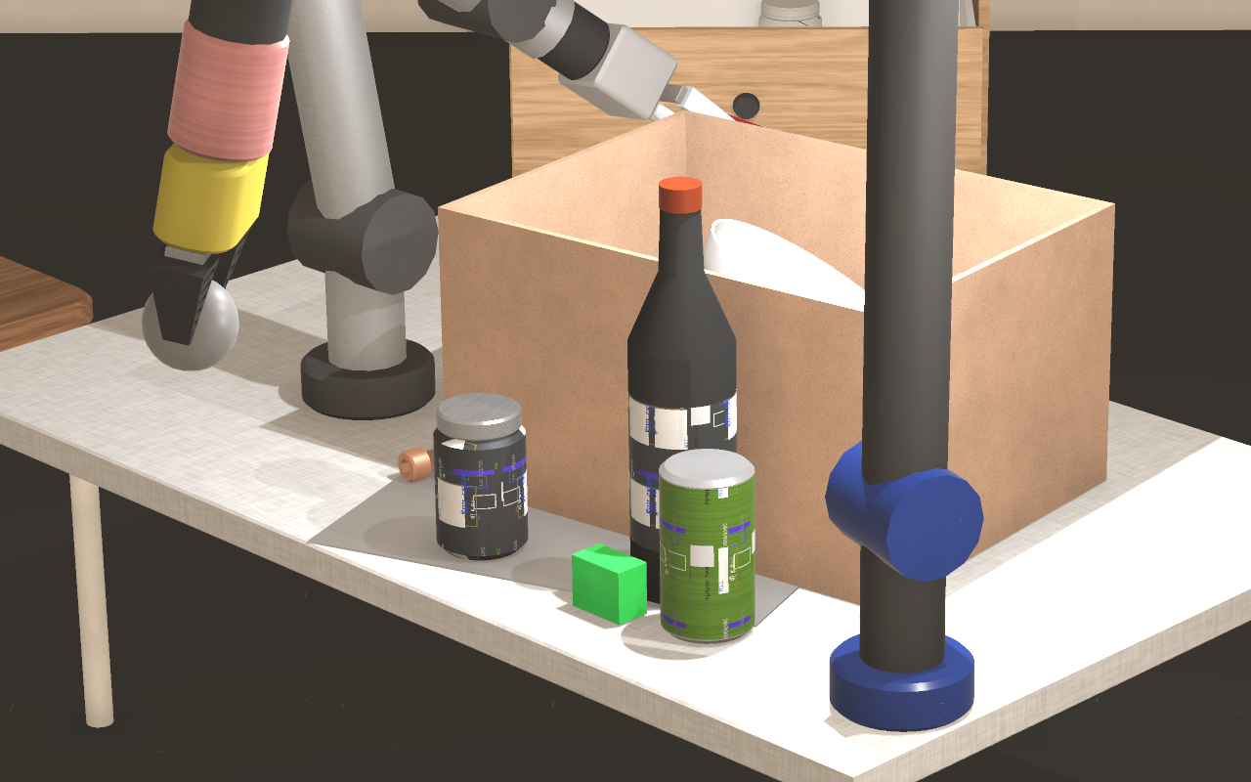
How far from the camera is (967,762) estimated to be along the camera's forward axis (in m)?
4.05

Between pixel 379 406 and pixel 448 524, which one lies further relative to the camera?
pixel 379 406

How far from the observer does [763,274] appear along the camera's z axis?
3.14 metres

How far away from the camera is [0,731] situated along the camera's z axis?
414.2 centimetres

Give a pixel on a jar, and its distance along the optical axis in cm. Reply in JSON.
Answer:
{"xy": [480, 476], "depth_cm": 291.5}

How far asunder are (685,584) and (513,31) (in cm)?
71.1

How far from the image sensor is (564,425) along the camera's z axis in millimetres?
2991

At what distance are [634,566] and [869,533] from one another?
0.815ft

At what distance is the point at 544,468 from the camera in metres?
3.02

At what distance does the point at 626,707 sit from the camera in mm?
2765

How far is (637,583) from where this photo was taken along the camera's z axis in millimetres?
2838

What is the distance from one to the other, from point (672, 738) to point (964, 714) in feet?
4.71

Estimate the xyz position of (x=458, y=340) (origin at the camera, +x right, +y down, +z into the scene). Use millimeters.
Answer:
(-124, -38, 3033)

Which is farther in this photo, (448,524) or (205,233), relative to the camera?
(448,524)

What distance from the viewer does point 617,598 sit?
283.0cm

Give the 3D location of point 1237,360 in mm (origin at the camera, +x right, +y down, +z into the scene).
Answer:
(767, -39, 5090)

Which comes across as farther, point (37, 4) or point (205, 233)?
point (37, 4)

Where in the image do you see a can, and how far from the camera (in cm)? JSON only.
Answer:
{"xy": [707, 545], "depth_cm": 277.4}

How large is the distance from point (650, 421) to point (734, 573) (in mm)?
124
